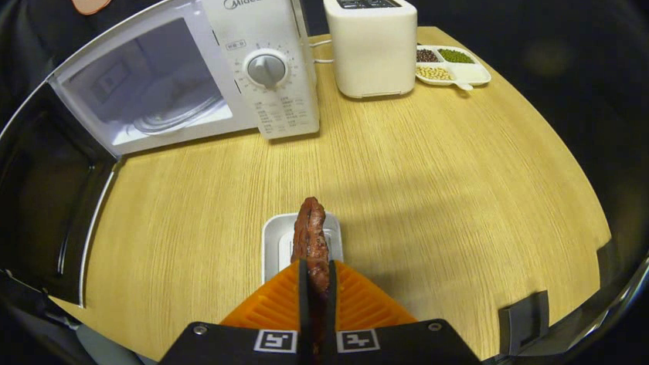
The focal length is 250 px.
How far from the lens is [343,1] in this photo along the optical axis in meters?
0.264

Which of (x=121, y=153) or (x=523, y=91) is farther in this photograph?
(x=523, y=91)

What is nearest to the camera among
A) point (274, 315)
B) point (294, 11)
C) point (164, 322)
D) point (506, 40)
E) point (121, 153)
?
point (274, 315)

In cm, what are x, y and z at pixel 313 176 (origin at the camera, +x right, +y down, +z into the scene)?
(-1.3, -0.8, 29.9)

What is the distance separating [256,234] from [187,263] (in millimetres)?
98

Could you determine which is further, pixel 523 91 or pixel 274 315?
pixel 523 91

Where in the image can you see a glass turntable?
[176,114]

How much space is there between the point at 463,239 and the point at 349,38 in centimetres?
29.5

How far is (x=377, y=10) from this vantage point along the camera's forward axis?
229 millimetres

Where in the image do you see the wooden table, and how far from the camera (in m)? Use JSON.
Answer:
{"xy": [446, 182], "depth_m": 0.267}

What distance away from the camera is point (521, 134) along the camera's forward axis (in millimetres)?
284

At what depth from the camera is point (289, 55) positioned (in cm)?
22.2

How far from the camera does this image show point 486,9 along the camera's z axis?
443 millimetres

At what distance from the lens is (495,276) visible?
0.194 m

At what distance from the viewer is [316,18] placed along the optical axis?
20.52 inches

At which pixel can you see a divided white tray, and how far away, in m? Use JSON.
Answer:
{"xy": [453, 66], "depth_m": 0.365}

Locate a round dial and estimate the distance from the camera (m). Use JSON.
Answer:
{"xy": [266, 69], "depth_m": 0.229}

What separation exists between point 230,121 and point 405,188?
0.849ft

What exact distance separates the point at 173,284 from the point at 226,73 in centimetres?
29.5

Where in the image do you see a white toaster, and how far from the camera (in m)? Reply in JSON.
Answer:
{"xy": [371, 43], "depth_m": 0.268}

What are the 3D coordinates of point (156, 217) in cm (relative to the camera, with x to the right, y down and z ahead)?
(-23.3, 6.3, 29.5)

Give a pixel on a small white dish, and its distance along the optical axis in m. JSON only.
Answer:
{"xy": [276, 240], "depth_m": 0.232}

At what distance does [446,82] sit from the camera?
34.9 centimetres
